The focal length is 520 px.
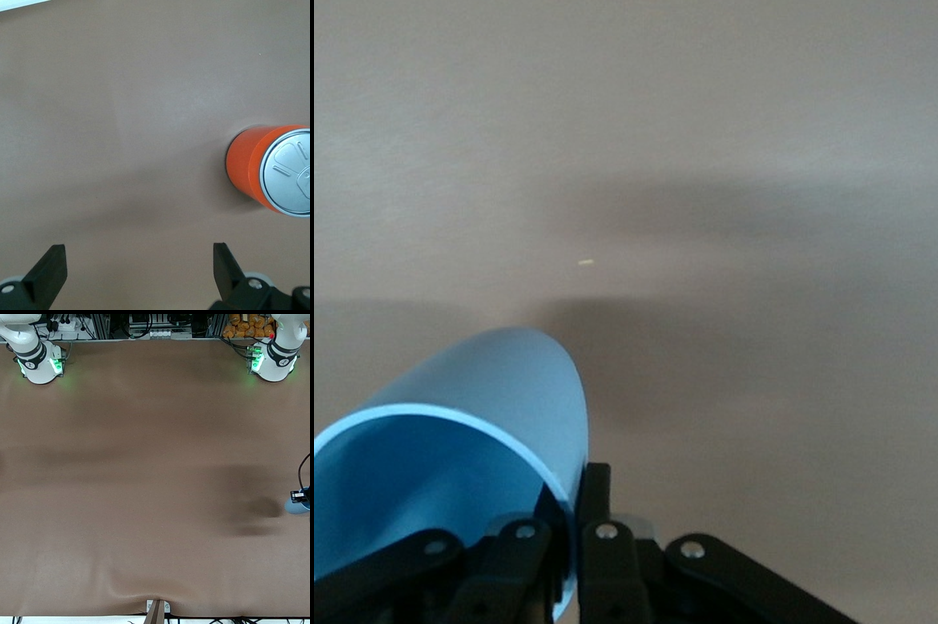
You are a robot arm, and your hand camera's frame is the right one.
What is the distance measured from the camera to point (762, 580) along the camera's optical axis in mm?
101

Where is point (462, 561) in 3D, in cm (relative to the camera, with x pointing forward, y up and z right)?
(11.0, -5.4, -3.6)

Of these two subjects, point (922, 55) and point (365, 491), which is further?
point (922, 55)

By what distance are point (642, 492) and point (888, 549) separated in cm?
17.8

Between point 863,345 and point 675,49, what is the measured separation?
0.649ft

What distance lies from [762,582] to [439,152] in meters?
0.238

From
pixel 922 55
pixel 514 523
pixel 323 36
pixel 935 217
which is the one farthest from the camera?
pixel 935 217

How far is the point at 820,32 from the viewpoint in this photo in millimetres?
265

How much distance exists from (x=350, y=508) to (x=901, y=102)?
31.3cm

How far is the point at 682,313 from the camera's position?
0.291 metres

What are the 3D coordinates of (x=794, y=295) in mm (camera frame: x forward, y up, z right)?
(297, 9, 96)

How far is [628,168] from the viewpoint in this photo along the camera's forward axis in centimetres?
26.9

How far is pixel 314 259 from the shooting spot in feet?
0.856

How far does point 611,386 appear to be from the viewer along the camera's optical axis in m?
0.297

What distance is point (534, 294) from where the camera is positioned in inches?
10.98

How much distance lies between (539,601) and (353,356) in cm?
21.8

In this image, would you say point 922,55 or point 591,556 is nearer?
point 591,556

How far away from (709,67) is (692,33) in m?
0.018

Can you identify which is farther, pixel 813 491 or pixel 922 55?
pixel 813 491

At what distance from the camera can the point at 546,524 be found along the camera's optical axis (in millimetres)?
121

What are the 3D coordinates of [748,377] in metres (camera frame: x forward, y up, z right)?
(0.306, -0.039, 0.072)

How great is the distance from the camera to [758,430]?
315 mm

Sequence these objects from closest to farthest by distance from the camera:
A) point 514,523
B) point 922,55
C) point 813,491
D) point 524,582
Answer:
point 524,582
point 514,523
point 922,55
point 813,491
